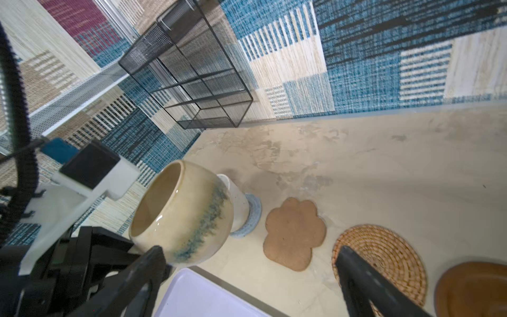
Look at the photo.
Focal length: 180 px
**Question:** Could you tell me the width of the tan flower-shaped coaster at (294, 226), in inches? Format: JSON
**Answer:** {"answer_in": 4.4}

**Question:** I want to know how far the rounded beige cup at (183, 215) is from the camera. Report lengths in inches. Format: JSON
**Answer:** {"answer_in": 6.3}

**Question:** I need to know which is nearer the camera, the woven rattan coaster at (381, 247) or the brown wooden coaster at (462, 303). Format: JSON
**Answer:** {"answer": "brown wooden coaster"}

